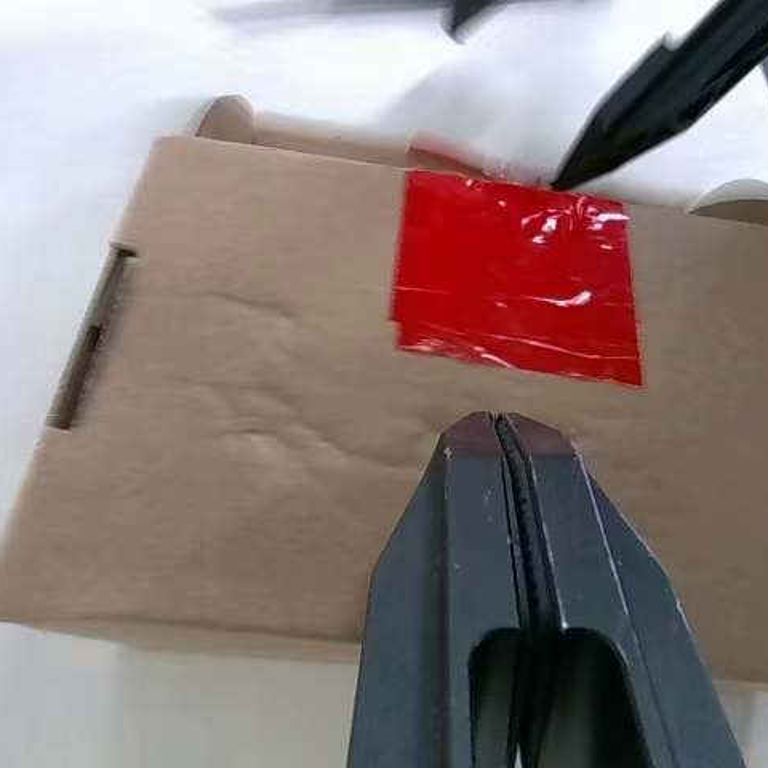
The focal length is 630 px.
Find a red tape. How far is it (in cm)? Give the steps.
Pixel: (517, 277)
Endpoints: (397, 259), (633, 293)
Span in pixels = sqrt((633 - 397)^2 + (293 - 259)^2) = 238 px
Physical span: about 4.3 cm
Depth = focal length * physical span / span in pixels = 630 * 4.3 / 238 = 11.4 cm
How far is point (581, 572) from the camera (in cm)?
6.1
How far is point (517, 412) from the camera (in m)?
0.10
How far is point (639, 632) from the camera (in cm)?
5.7
